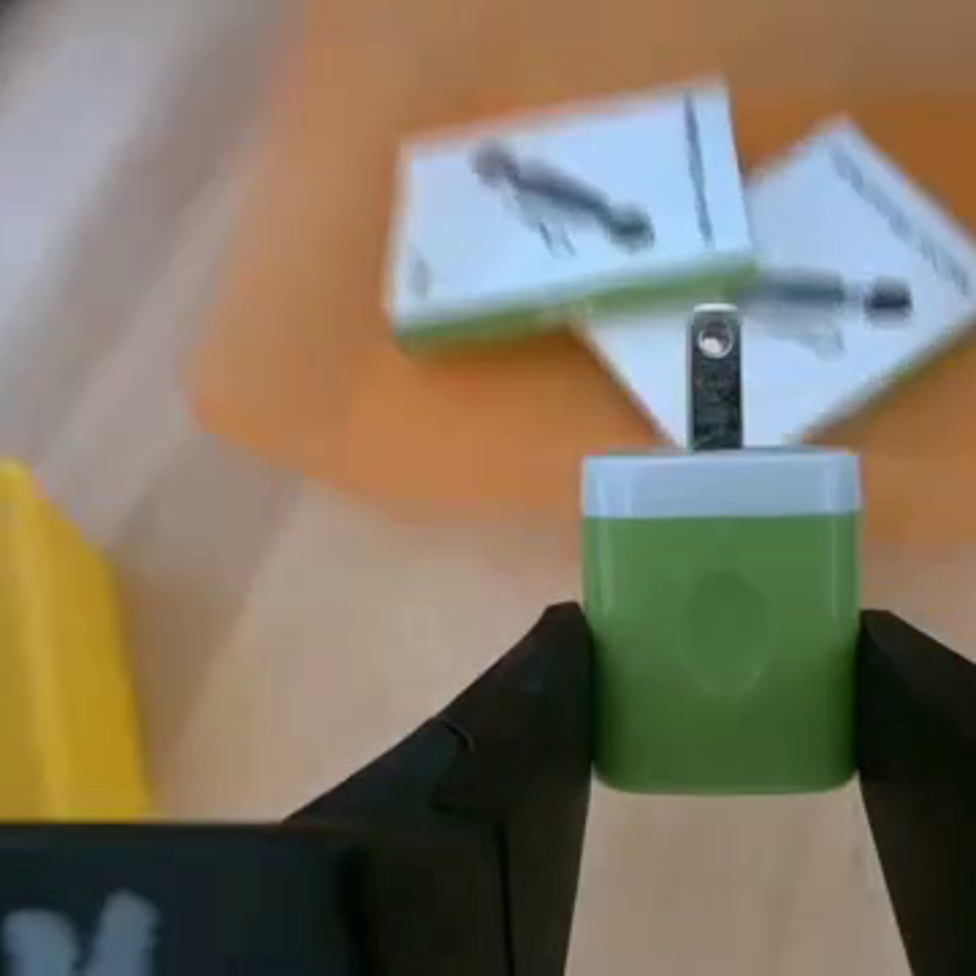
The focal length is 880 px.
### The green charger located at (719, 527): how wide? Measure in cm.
3.0 cm

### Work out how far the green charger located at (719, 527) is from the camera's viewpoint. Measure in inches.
3.8 in

